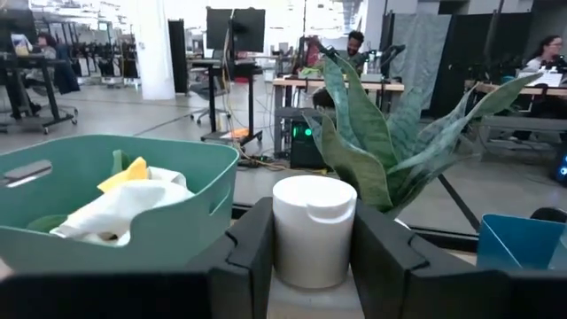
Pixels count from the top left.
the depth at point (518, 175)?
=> 2.76 m, roughly.
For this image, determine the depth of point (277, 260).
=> 0.09 m from the camera.
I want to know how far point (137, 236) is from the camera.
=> Estimated at 0.25 m.
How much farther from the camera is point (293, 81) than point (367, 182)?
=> Roughly 2.69 m.
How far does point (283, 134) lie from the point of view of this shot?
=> I'd say 3.21 m.
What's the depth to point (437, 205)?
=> 2.17 m.
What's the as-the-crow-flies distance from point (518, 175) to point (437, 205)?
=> Roughly 1.27 m in a straight line.
